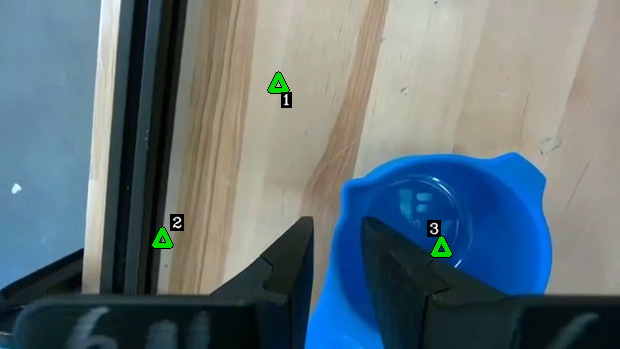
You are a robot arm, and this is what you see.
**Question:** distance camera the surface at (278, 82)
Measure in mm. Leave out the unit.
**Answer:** 154

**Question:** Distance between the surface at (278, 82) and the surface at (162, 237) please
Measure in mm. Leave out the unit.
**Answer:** 105

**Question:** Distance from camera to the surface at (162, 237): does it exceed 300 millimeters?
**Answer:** no

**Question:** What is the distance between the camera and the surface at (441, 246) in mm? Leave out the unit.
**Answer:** 150

